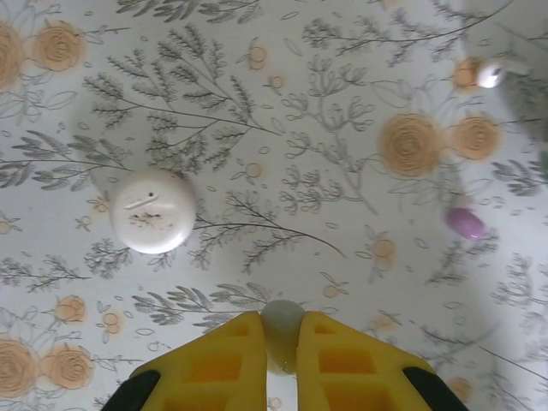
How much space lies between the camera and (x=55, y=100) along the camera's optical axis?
20.2 centimetres

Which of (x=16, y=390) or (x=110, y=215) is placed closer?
(x=110, y=215)

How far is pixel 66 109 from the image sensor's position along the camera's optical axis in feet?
0.662

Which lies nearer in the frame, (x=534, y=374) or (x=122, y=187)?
(x=122, y=187)

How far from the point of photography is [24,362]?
0.212m

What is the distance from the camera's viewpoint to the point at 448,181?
0.677ft

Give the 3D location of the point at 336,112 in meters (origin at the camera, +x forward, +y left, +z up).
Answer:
(0.203, -0.036, 0.056)

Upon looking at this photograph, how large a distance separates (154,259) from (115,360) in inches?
2.80

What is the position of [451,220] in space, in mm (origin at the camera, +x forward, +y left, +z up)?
(204, -108, -9)

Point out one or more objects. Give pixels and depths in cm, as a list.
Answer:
- small white bud [490,74]: 19.3 cm
- white round disc [151,210]: 18.5 cm
- small pale earbud [282,318]: 8.5 cm

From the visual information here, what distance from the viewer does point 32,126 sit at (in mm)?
202

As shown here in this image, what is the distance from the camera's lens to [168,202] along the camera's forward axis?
0.185m

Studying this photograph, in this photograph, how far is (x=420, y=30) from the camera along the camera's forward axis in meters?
0.200

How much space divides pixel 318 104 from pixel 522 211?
14.4 centimetres

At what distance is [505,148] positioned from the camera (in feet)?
0.673

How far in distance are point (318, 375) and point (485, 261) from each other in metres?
0.193

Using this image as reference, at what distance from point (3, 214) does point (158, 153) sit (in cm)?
10.5
